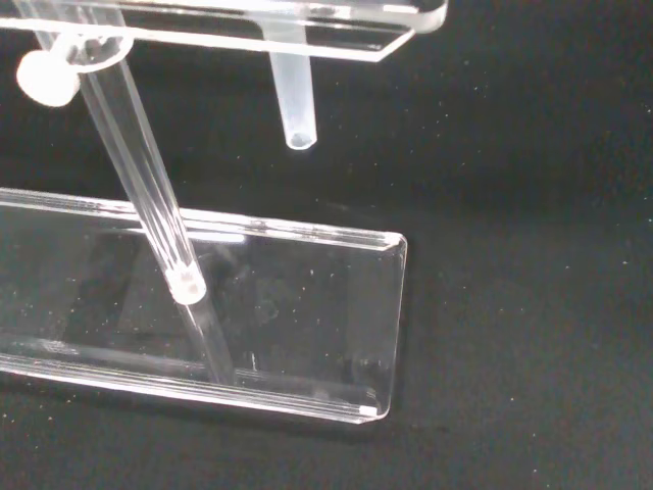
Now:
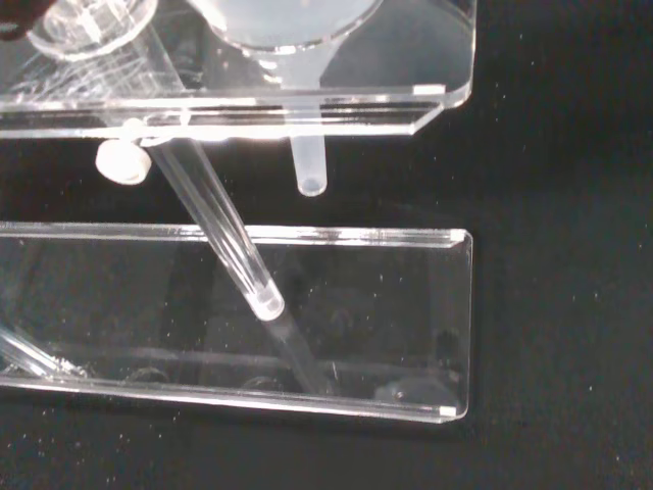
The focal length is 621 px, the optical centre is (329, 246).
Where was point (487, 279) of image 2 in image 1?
[417, 284]
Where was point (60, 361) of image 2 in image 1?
out of view
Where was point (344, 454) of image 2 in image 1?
[254, 451]
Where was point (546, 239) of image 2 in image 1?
[477, 251]
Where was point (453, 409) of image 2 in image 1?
[374, 409]
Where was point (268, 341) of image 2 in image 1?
[184, 327]
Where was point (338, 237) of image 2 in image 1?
[269, 228]
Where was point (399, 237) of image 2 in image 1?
[333, 235]
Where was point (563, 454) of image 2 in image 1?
[480, 463]
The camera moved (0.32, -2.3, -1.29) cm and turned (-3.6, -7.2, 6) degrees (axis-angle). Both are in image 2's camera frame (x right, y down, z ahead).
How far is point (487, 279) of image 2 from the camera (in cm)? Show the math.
In image 1: (417, 284)
Lens distortion: small
With the camera's turn undone = (417, 284) rotated by (3.6, 7.2, -6) degrees = (500, 232)
Disparity in y = 232 - 279 = -47 px
Pixels from centre = 232 - 246 = -14 px
Depth = (focal length * move down - pixels from centre * move ahead) / disparity = (621 * (-2.3) - (-14) * (-1.29)) / (-47) = (-1428.3 - 18.06) / (-47) = -1446.36 / (-47) = 30.8 cm
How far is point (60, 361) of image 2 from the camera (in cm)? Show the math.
In image 1: out of view, so can't triangulate
Depth: about 32.3 cm
